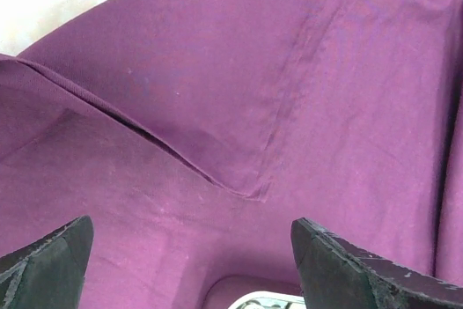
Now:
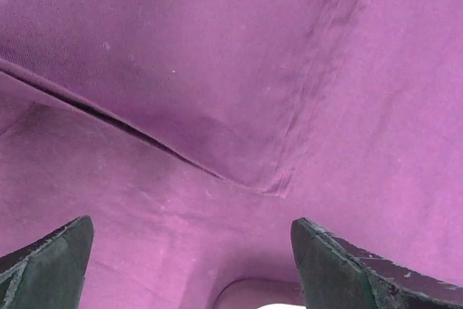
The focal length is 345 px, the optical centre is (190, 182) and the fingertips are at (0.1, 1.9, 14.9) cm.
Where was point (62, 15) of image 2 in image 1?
[98, 45]
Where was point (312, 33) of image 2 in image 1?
[284, 68]
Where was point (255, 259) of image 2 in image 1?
[240, 257]
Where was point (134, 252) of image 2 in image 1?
[136, 249]
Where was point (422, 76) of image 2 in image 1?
[370, 104]
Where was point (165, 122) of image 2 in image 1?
[173, 134]
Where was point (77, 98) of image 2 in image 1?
[111, 109]
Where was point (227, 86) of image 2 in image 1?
[218, 107]
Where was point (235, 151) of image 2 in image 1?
[225, 161]
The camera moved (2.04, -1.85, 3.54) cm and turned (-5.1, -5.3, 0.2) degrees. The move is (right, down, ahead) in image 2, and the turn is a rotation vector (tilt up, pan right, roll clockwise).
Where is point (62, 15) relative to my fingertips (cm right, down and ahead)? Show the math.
Same point in image 1: (98, 45)
Lens distortion: small
Without the rotation = (98, 45) rotated by (5.1, 5.3, -0.2) degrees = (128, 12)
Parallax in x = 128 - 62 = 66 px
Pixels from centre = 128 - 190 = -62 px
Depth = (focal length × move right - pixels from centre × move ahead) / parallax = (345 × 2.04 - (-62) × 3.54) / 66 = (703.8 - (-219.48)) / 66 = 923.28 / 66 = 14.0 cm
Right of the camera ≈ -5.3 cm
Down from the camera ≈ -6.9 cm
Offset = (right, down, depth) - fingertips = (-5.3, -6.9, 14.0) - (0.1, 1.9, 14.9) = (-5.4, -8.8, -0.9) cm
Between the fingers? no
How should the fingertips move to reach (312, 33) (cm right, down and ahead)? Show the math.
Same point in image 1: (284, 68)
Lens distortion: small, but the shift is too small to rely on once the turn is undone
Depth ≈ 20.9 cm
Right of the camera = (x - centre x) × depth / focal length = (312 - 190) × 20.9 / 345 = 7.4 cm
Down from the camera = (y - centre y) × depth / focal length = (33 - 182) × 20.9 / 345 = -9.0 cm
Offset = (right, down, depth) - fingertips = (7.4, -9.0, 20.9) - (0.1, 1.9, 14.9) = (7.3, -10.9, 6.0) cm
Between the fingers? no
